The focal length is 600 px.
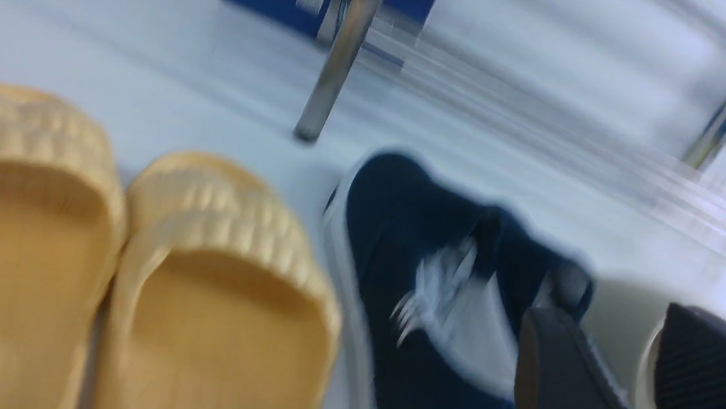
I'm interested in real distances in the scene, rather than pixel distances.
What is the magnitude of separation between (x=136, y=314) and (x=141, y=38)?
30.6cm

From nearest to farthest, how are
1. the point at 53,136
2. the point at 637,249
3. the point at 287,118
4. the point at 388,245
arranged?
the point at 53,136, the point at 388,245, the point at 287,118, the point at 637,249

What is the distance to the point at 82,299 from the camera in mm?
247

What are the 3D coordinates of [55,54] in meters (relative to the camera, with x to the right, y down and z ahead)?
(-0.209, -0.102, 0.418)

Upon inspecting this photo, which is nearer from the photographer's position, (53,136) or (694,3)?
(53,136)

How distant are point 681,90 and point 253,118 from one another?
52.1cm

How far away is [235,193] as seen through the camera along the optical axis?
29.7 cm

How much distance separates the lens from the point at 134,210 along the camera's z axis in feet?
0.92

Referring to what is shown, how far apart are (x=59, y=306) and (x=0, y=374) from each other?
1.39 inches

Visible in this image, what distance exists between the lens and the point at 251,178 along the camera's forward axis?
1.142 feet

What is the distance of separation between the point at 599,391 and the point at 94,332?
219 millimetres

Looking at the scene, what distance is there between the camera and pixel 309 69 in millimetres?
608

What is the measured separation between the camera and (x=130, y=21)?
510 millimetres

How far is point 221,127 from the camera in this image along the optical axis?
17.48 inches

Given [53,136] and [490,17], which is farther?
[490,17]

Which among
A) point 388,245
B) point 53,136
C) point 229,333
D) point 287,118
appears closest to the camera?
point 53,136

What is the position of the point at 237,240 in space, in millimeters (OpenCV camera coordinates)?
(-52, 15, 250)

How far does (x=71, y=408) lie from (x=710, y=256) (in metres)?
0.75

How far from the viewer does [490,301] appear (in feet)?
1.11

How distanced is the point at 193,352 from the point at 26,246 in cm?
8.3

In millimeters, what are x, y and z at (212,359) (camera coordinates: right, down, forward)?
(-66, 68, 268)

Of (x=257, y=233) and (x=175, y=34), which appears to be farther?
(x=175, y=34)

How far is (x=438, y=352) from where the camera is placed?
26.7 cm
